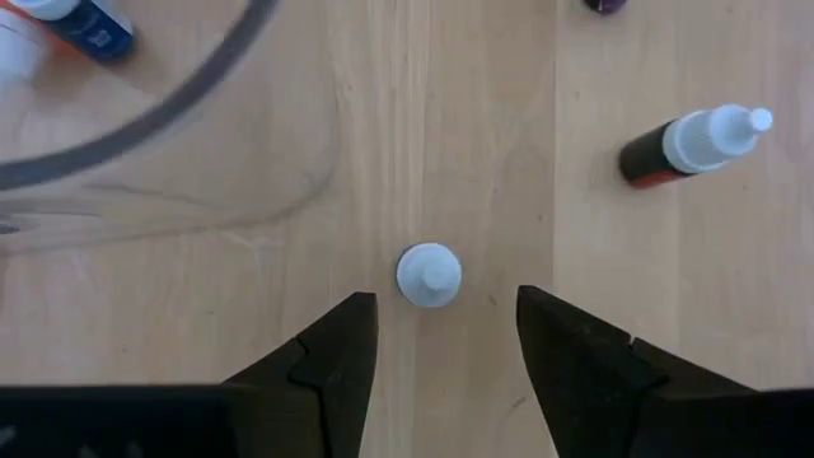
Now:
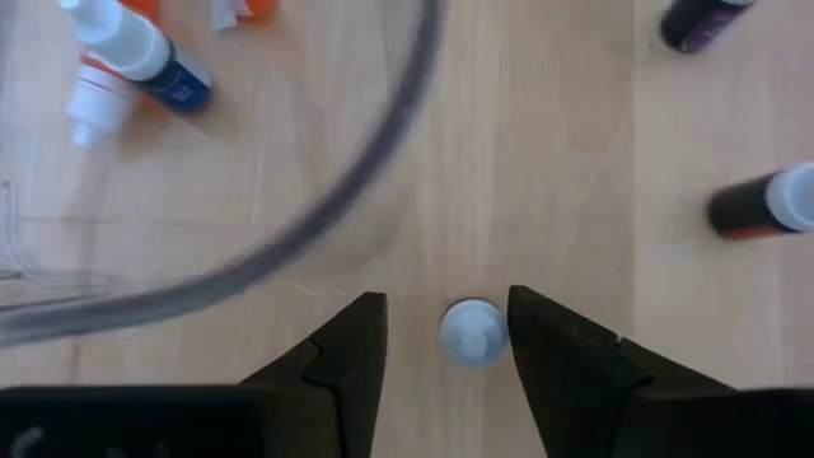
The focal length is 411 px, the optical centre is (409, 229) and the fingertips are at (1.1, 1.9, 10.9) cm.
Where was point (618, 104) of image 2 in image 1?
[541, 59]
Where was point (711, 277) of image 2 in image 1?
[621, 223]
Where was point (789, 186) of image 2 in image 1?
[679, 133]
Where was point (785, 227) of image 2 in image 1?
[679, 171]
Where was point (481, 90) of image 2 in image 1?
[413, 41]
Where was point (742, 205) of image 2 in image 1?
[645, 153]
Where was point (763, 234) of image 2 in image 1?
[664, 179]
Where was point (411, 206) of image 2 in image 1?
[345, 158]
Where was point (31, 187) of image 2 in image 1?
out of view
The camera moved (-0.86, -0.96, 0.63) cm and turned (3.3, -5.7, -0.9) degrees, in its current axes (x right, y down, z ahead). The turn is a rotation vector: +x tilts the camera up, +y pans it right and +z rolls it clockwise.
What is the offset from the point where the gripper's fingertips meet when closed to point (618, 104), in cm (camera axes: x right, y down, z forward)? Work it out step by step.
In image 1: (541, 59)
Lens distortion: small
Without the rotation = (541, 59) rotated by (-3.3, 5.7, 0.9) degrees = (587, 83)
Disparity in x = 587 - 618 = -31 px
Pixels from centre = 587 - 409 = 178 px
Depth = (focal length × move right - pixels from centre × move ahead) / disparity = (411 × (-0.86) - 178 × 0.63) / (-31) = (-353.46 - 112.14) / (-31) = -465.6 / (-31) = 15.0 cm
Right of the camera = (x - centre x) × depth / focal length = (618 - 409) × 15.0 / 411 = 7.6 cm
Down from the camera = (y - centre y) × depth / focal length = (104 - 229) × 15.0 / 411 = -4.6 cm
Offset = (right, down, depth) - fingertips = (7.6, -4.6, 15.0) - (1.1, 1.9, 10.9) = (6.5, -6.5, 4.1) cm
Between the fingers? no
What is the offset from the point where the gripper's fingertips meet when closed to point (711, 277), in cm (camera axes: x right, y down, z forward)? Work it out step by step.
In image 1: (621, 223)
Lens distortion: small
Without the rotation = (621, 223) rotated by (-3.3, 5.7, 0.9) degrees = (676, 251)
Disparity in x = 676 - 711 = -35 px
Pixels from centre = 676 - 409 = 267 px
Depth = (focal length × move right - pixels from centre × move ahead) / disparity = (411 × (-0.86) - 267 × 0.63) / (-35) = (-353.46 - 168.21) / (-35) = -521.67 / (-35) = 14.9 cm
Right of the camera ≈ 11.1 cm
Down from the camera ≈ 1.8 cm
Offset = (right, down, depth) - fingertips = (11.1, 1.8, 14.9) - (1.1, 1.9, 10.9) = (10.0, -0.1, 4.0) cm
Between the fingers? no
